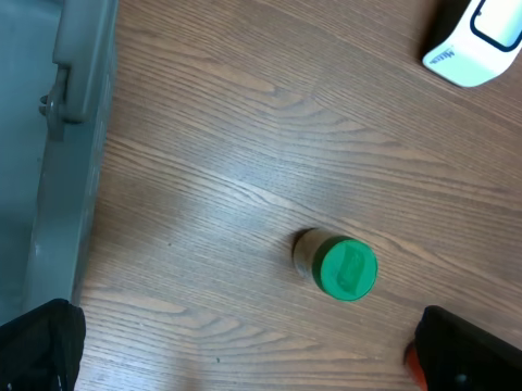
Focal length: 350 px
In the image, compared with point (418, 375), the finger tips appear higher.
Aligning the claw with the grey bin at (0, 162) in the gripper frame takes 254mm to the left and 54mm down.
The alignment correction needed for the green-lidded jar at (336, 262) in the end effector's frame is 91mm to the right and 147mm down.
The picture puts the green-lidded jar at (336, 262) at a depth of 361mm.
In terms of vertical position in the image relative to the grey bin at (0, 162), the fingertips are further down.
